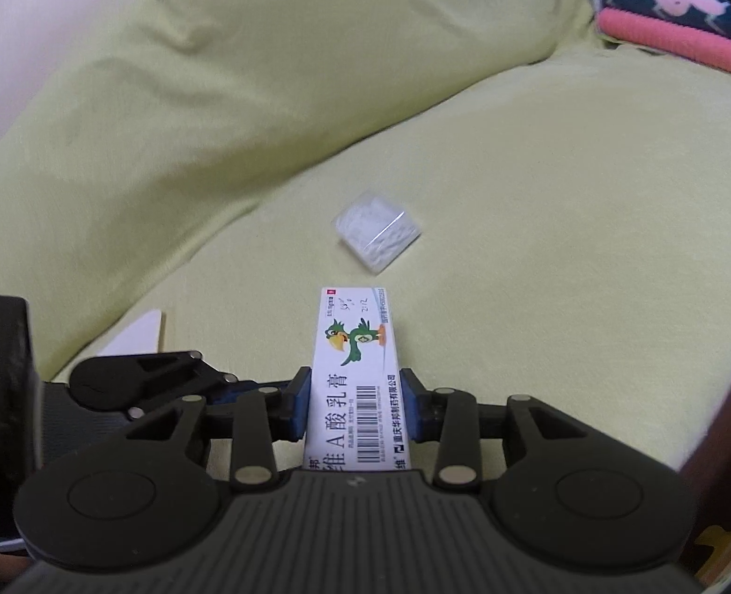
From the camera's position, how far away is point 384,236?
294mm

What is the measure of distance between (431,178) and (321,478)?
1.151ft

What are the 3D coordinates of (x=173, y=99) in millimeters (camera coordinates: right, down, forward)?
(-299, -311, 423)

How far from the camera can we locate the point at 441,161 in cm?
37.7

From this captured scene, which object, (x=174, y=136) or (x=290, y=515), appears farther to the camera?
(x=174, y=136)

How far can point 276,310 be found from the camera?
318 mm

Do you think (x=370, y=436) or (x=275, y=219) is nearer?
(x=370, y=436)

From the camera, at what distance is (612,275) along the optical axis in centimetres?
18.1

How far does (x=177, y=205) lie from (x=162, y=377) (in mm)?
437

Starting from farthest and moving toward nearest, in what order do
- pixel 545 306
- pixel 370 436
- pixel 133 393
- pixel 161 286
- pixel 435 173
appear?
pixel 161 286 → pixel 435 173 → pixel 545 306 → pixel 133 393 → pixel 370 436

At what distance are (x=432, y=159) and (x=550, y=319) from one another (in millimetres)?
273

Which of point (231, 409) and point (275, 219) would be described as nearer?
point (231, 409)

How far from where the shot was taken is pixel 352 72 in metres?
0.49

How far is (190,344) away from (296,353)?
0.486ft

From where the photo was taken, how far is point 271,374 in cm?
25.8

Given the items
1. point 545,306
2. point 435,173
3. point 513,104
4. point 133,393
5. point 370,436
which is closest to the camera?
point 370,436

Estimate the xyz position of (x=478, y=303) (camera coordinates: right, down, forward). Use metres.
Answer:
(0.075, 0.004, 0.223)

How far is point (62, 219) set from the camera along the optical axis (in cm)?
40.3

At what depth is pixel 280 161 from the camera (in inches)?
21.70

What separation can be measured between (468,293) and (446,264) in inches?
1.47

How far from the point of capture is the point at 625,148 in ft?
0.81

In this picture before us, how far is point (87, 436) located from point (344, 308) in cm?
13.5

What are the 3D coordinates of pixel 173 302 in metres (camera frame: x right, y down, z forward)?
(-0.262, 0.008, 0.428)
